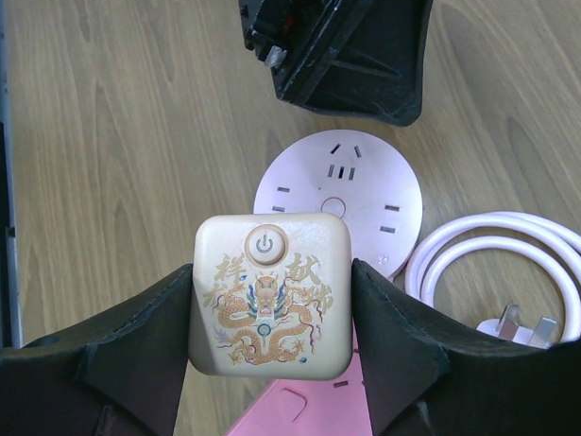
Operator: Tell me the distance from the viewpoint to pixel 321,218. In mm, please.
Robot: 134 mm
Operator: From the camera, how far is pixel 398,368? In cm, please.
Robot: 8.6 cm
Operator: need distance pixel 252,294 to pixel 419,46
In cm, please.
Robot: 12.1 cm
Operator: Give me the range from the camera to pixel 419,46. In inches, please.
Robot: 6.1 in
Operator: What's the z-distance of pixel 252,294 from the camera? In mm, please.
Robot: 129 mm
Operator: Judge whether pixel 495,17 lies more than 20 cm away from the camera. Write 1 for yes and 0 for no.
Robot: 1
